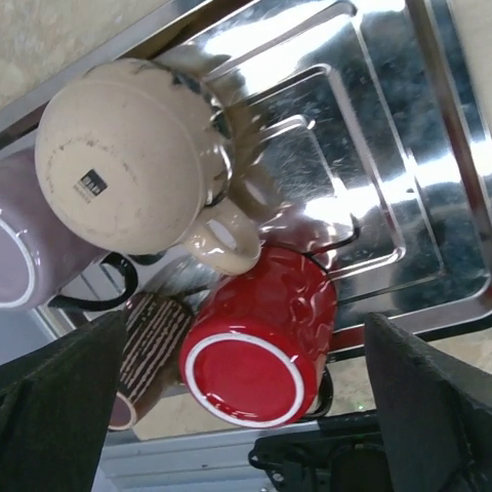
<question>Sweeping the beige mug @ (132, 166) closer to the handle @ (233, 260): fingers go on which side of the beige mug @ (132, 166), left or right, in the camera view?</question>
<answer>left</answer>
<question>If the handle were pushed sideways until it fit snugly against the purple mug @ (6, 251), which way would it travel in the photo, left or right?</question>
<answer>left</answer>
<question>If the image gets a direction arrow showing which way the gripper must move to reach the purple mug @ (6, 251), does it point right or left?</question>
<answer>left</answer>
<question>Sorting the handle and the beige mug @ (132, 166) by pixel row counted from the top, smallest first, which ends up first in the list: the beige mug @ (132, 166) or the handle?</question>
<answer>the beige mug</answer>
<question>If one arm comes in from the left edge of the photo and another from the right, which arm is farther from the tray @ (335, 76), right or left?</question>
<answer>left</answer>
